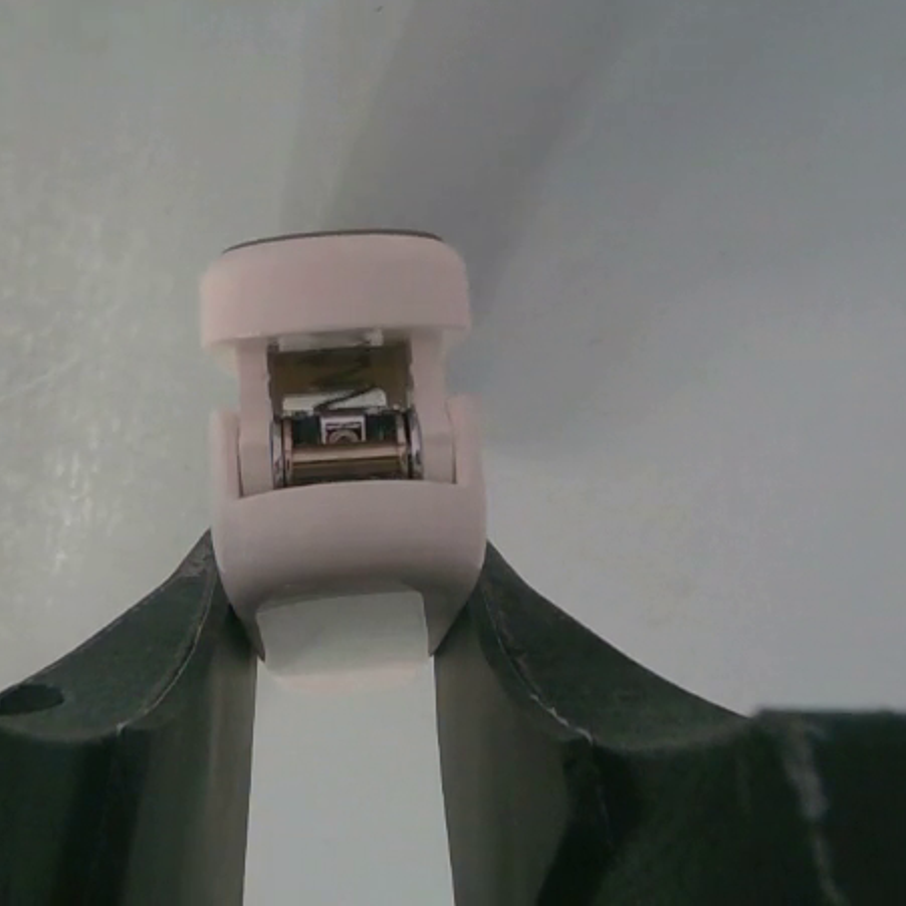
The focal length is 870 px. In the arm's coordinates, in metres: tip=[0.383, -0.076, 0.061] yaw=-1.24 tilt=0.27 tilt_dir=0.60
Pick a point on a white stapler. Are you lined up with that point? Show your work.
White stapler: pixel (342, 547)
Where the gripper would land: (351, 522)
Error right in the picture ≈ 0.003 m
Error up in the picture ≈ 0.043 m (as if seen from straight overhead; perspective puts the point's pixel below the landing spot)
Picture right, in the arm's axes = (cos(yaw), sin(yaw)) = (cos(-1.24), sin(-1.24)) = (0.325, -0.946)
Picture up, in the arm's axes = (-sin(yaw), cos(yaw)) = (0.946, 0.325)
Move = error right · picture right + error up · picture up = 0.003 · (0.325, -0.946) + 0.043 · (0.946, 0.325) = (0.042, 0.011) m
Goal = tip + move = (0.383, -0.076) + (0.042, 0.011) = (0.425, -0.065) m
Length of the move = √(0.042² + 0.011²) = 0.043 m
Lined up (within 0.02 m)? 0.043 ≥ 0.02, so no
